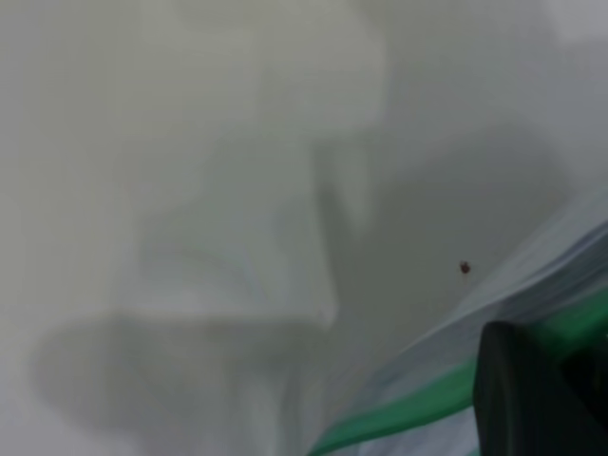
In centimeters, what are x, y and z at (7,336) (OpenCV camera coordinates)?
(-9.5, 3.2, 18.5)

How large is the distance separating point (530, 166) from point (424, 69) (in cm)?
5.9

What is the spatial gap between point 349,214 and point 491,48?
9.9 cm

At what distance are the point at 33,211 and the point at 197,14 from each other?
9.5 centimetres

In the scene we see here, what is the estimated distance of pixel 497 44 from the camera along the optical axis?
0.819 ft

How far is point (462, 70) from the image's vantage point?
0.800 ft

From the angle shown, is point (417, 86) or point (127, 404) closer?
point (127, 404)

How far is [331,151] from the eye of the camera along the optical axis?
0.223 m

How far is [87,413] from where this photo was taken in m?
0.184

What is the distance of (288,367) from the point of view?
204 millimetres

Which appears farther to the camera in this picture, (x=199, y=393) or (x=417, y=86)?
(x=417, y=86)

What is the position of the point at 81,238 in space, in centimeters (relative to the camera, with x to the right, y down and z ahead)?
(-7.7, 0.1, 19.7)

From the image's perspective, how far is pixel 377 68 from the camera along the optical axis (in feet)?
0.773

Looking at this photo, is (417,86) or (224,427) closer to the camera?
(224,427)

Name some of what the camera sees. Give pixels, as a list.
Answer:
- green band [408,414]

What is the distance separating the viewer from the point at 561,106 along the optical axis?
0.250m

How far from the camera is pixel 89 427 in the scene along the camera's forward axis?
0.601 feet

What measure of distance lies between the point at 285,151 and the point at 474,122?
0.264ft
